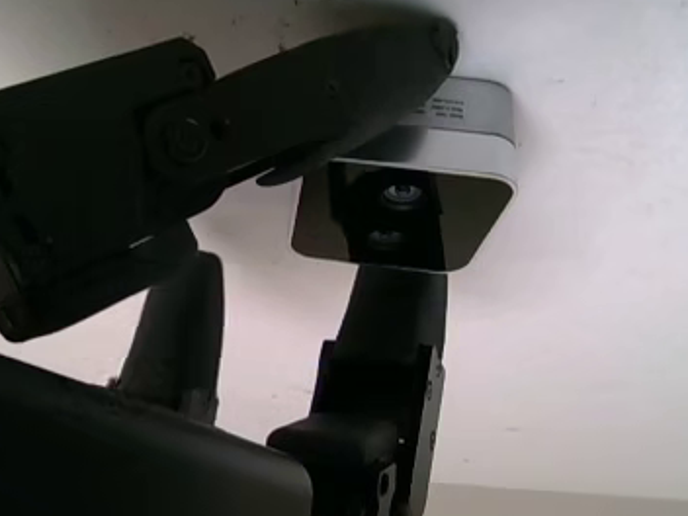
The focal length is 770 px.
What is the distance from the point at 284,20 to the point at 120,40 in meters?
0.035

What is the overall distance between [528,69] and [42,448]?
4.86 inches

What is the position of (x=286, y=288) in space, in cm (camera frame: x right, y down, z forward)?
(-2.1, 1.1, 27.3)

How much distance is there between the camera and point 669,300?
25.4 cm

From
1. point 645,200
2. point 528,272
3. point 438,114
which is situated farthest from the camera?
point 528,272

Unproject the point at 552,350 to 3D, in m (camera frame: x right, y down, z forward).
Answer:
(0.080, 0.036, 0.309)

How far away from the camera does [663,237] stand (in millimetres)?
215

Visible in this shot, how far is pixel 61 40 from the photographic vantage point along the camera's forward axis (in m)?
0.154

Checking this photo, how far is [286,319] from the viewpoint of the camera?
0.306 m

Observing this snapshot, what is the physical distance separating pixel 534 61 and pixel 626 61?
1.6cm

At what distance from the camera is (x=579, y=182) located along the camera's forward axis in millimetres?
193

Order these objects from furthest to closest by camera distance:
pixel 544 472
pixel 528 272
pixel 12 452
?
pixel 544 472, pixel 528 272, pixel 12 452

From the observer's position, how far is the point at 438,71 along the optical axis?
0.134 m

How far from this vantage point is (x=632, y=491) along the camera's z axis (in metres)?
0.563

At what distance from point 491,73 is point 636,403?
252mm

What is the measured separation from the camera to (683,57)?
0.148 metres

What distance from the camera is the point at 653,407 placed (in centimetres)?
36.4

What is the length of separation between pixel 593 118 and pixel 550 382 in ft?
0.652

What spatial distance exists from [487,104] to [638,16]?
0.094 ft

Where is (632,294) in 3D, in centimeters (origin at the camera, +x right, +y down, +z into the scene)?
(8.9, 1.1, 25.2)

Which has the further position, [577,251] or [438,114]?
[577,251]

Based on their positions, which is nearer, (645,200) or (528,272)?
(645,200)

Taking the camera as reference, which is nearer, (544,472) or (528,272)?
(528,272)
